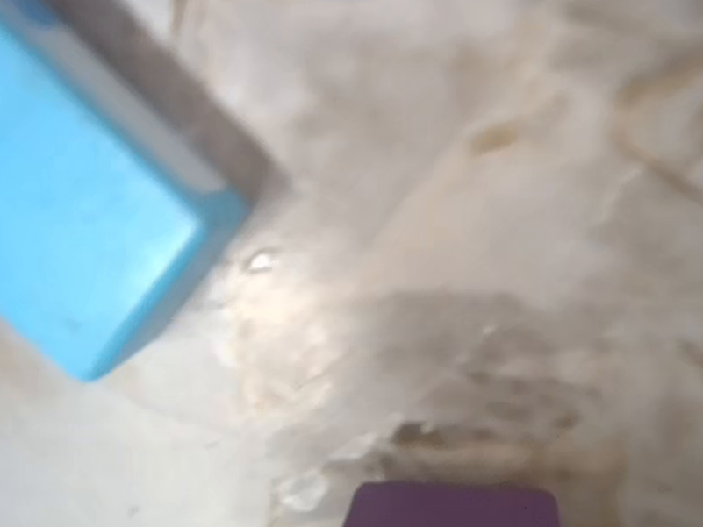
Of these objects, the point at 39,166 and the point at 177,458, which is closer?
the point at 39,166

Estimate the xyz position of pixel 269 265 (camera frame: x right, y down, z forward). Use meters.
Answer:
(-0.011, 0.001, 0.089)

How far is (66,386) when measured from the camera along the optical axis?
101 mm

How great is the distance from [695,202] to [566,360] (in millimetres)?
27

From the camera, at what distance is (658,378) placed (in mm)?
79

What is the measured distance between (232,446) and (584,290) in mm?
60

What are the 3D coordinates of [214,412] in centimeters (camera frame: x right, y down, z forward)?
(-2.1, 2.2, 9.6)

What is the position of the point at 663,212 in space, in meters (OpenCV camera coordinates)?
(0.042, -0.006, 0.075)

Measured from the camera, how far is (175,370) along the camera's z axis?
0.10m

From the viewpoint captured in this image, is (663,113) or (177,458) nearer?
(663,113)

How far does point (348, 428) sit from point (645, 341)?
4.7 centimetres

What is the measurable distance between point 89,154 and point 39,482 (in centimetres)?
6.0

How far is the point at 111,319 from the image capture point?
79 mm

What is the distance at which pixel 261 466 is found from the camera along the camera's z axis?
97mm

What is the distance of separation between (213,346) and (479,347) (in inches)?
1.59

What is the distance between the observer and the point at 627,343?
79mm

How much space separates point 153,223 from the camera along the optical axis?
0.247 ft

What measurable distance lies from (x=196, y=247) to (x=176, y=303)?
16 millimetres

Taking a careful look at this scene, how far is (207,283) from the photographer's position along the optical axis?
92 mm

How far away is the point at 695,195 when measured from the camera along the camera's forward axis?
0.07 m
